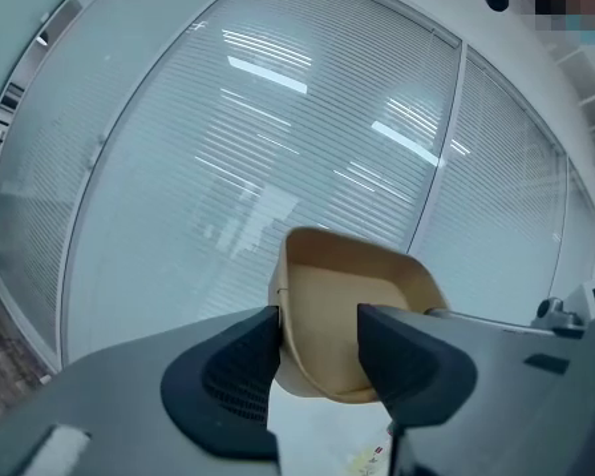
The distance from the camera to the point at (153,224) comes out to 21.7 inches.
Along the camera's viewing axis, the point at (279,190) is 22.5 inches out.
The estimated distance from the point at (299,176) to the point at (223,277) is 14.7 inches.
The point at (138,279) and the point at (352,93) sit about 36.6 inches from each other.
